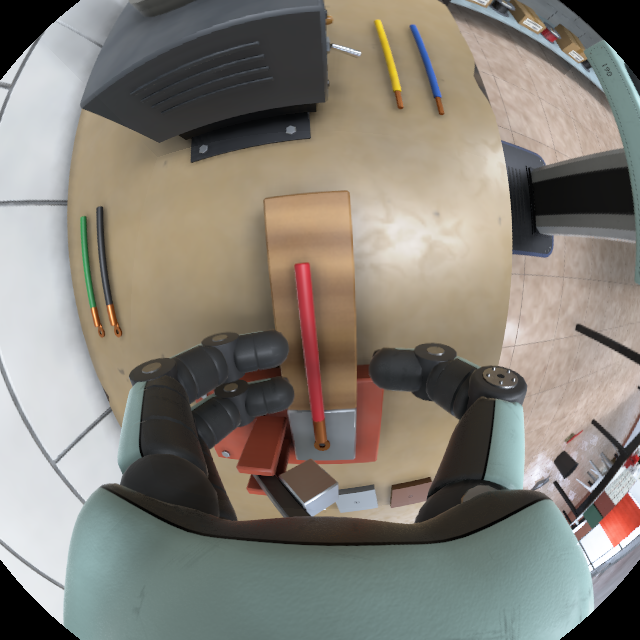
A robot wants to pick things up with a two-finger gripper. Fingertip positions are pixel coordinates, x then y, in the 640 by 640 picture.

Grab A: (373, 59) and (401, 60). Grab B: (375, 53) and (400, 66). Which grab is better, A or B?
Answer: A

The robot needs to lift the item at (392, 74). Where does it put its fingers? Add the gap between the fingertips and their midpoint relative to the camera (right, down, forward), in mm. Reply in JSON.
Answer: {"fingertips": [[375, 58], [399, 60]], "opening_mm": 31, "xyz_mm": [81, -313, 157]}

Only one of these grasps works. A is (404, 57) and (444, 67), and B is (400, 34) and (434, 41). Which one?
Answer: A

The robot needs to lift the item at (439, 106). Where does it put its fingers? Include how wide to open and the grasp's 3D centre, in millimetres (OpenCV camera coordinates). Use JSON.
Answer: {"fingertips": [[414, 62], [437, 67]], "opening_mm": 31, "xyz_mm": [131, -315, 154]}

